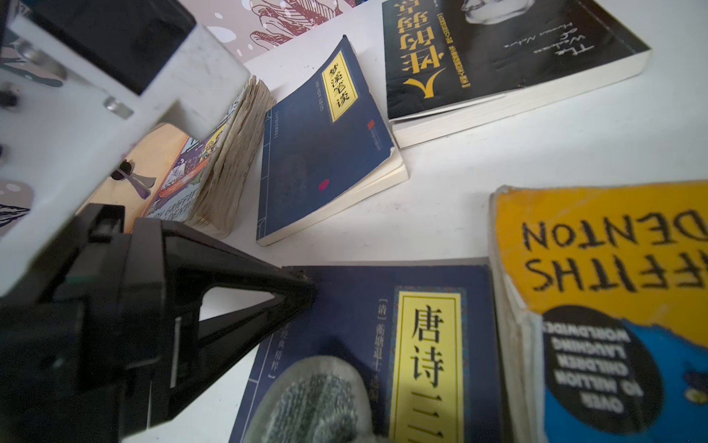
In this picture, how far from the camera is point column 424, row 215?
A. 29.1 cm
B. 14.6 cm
B
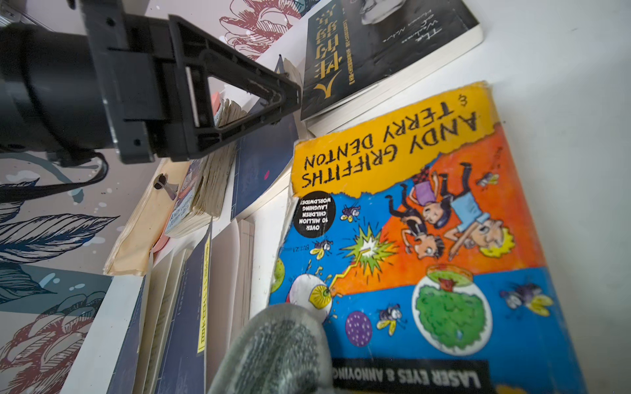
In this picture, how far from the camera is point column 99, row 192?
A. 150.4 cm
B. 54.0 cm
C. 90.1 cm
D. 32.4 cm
B
